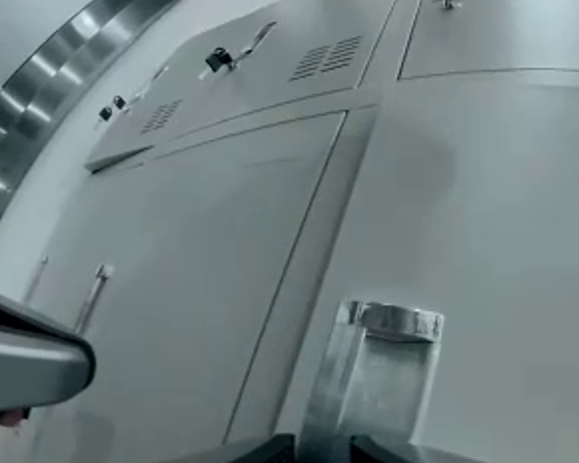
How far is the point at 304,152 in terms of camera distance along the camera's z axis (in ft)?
0.72

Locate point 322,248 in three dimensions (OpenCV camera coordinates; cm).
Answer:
(1.7, 0.9, 16.0)

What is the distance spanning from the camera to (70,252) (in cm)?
39.2

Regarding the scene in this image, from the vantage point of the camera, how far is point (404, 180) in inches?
6.21

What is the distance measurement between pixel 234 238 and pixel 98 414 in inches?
6.57

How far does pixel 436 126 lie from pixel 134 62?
790mm

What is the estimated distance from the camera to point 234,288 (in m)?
0.18

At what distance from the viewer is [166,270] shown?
0.744 ft

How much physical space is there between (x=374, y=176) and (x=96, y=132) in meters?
0.68

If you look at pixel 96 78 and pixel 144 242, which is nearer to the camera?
pixel 144 242

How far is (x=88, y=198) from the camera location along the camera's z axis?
18.53 inches

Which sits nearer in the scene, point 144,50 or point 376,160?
point 376,160

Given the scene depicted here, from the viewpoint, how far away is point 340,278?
5.64 inches

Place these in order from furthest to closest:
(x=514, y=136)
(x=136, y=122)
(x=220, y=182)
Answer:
(x=136, y=122) → (x=220, y=182) → (x=514, y=136)

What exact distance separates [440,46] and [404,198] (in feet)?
0.54

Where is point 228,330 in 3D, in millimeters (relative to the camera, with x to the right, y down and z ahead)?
(-35, 54, 162)

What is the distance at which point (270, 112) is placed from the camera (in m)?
0.28

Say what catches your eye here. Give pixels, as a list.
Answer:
- handle (328,406)
